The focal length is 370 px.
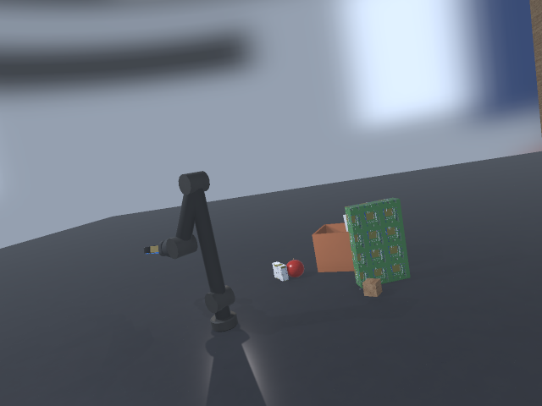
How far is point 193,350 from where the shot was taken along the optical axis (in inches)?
43.40

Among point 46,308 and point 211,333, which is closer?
point 211,333

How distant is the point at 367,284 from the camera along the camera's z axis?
1268 mm

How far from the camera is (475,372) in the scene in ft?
2.58

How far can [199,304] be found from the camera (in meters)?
1.49

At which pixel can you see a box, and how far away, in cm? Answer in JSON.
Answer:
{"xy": [280, 271], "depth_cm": 158.1}

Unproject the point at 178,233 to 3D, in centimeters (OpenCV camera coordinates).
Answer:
(-29.4, 9.5, 117.3)

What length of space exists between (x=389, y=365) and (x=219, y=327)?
21.68 inches

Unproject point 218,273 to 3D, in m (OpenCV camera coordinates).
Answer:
(-0.169, 0.230, 1.200)

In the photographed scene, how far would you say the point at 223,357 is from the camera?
1032mm

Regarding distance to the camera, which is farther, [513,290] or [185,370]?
[513,290]

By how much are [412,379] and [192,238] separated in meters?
0.73

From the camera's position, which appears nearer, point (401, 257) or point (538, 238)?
point (401, 257)

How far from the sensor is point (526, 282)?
1166 mm

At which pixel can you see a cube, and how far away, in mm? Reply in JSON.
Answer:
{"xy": [372, 287], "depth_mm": 1260}

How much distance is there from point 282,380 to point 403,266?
2.290ft

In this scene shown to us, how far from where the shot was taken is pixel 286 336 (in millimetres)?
1091

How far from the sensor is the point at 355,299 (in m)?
1.26

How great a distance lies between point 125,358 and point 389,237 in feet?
3.17
